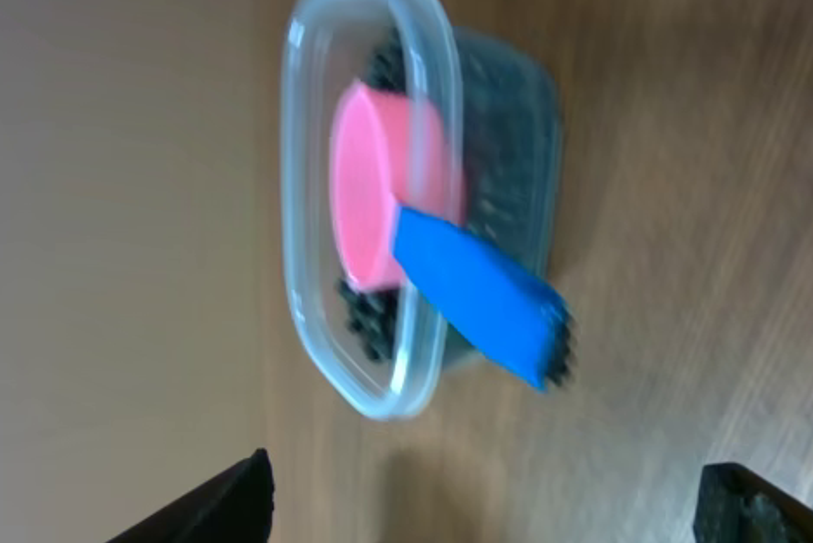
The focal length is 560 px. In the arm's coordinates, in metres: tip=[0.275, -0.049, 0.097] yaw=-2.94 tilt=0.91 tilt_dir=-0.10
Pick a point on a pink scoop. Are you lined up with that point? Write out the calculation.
Pink scoop: at (370, 137)
Going straight down, the gripper lands at: (791, 355)
Offset right in the image: about -0.124 m
Offset up in the image: about 0.064 m
Image right, in the arm's axes = (cos(yaw), sin(yaw)) = (cos(-2.94), sin(-2.94)) = (-0.980, -0.200)
Image up, in the arm's axes = (-sin(yaw), cos(yaw)) = (0.200, -0.980)
Move = offset right * image right + offset up * image up = -0.124 * (-0.980, -0.200) + 0.064 * (0.200, -0.980) = (0.134, -0.038) m
Goal = tip + move = (0.275, -0.049) + (0.134, -0.038) = (0.409, -0.087) m
Distance to move = sqrt(0.134^2 + (-0.038)^2) = 0.139 m
Lined up (within 0.02 m)? 0.139 >= 0.02, so no
